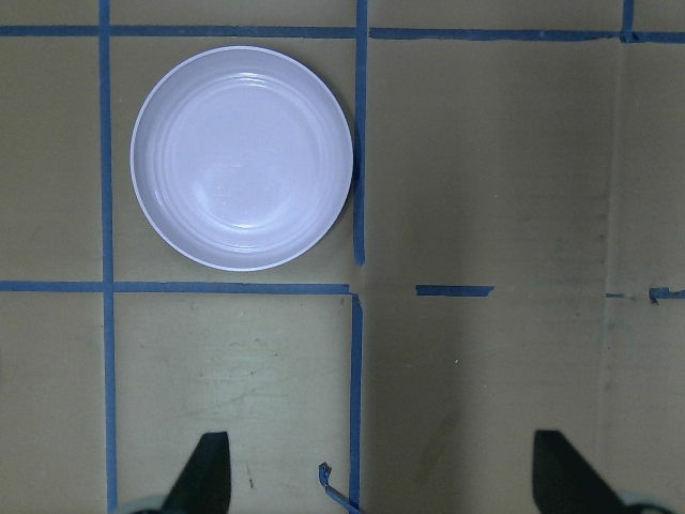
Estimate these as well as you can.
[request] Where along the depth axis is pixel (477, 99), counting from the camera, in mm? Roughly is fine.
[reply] 463
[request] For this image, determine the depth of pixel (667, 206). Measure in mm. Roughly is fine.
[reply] 470
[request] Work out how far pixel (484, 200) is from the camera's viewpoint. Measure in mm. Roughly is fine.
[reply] 470
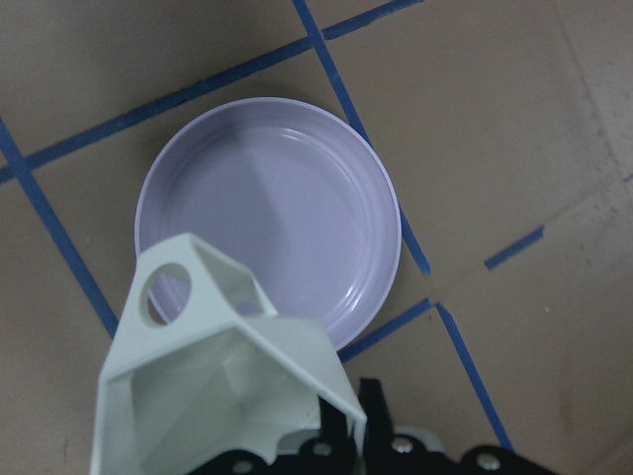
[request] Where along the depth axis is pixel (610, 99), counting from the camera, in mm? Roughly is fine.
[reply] 454
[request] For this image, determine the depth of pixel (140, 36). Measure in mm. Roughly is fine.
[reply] 329
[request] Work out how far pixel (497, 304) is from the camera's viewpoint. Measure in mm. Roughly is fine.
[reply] 423
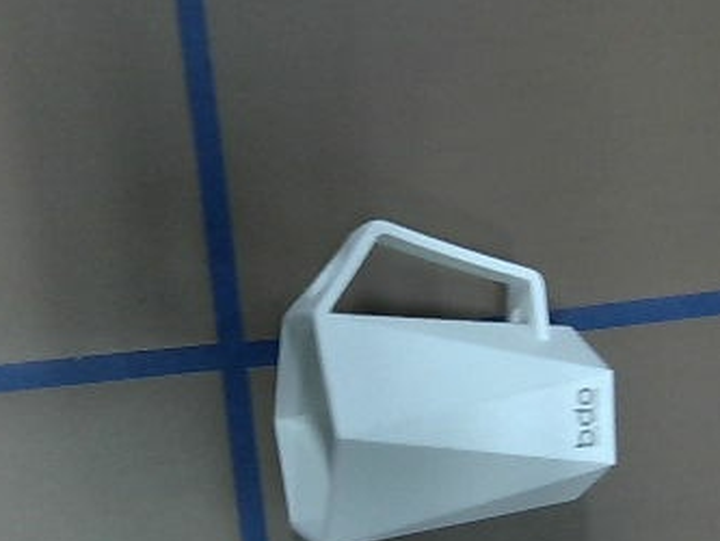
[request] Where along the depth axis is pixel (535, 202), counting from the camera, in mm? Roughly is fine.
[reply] 399
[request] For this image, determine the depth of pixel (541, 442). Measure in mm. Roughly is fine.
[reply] 330
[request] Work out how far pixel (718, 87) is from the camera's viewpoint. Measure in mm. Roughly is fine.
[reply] 412
